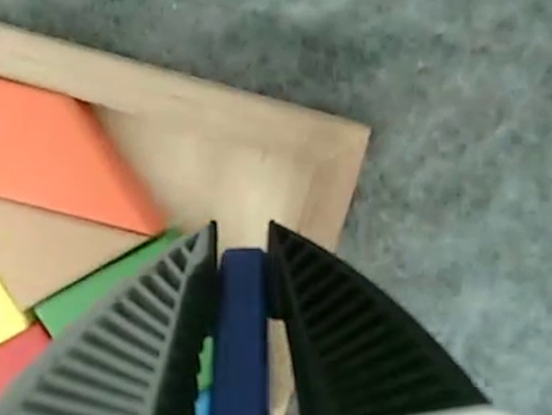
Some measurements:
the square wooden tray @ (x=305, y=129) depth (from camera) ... 13 centimeters
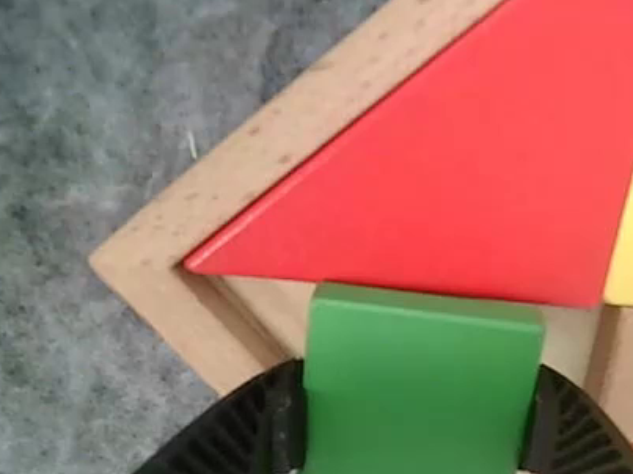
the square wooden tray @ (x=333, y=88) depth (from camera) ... 12 centimeters
